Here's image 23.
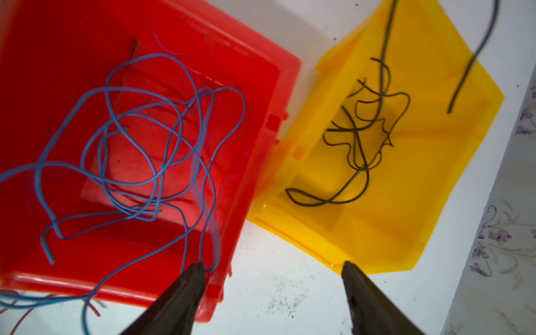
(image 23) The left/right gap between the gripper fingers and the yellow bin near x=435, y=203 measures 119 millimetres to the right.
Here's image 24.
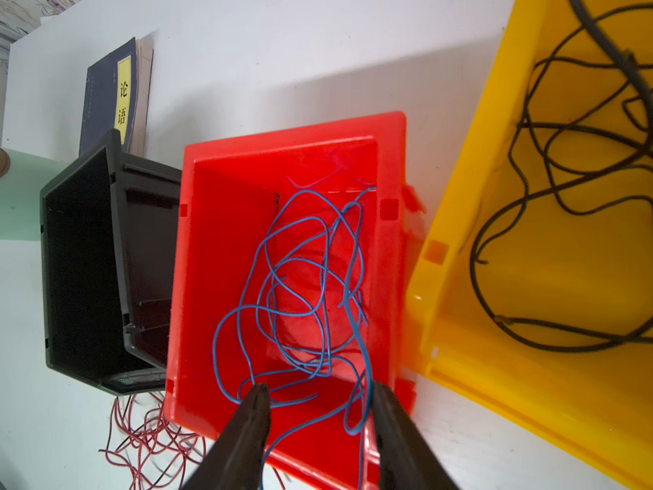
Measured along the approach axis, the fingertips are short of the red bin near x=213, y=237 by 88 millimetres.
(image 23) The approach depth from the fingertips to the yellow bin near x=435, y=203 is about 49 millimetres.
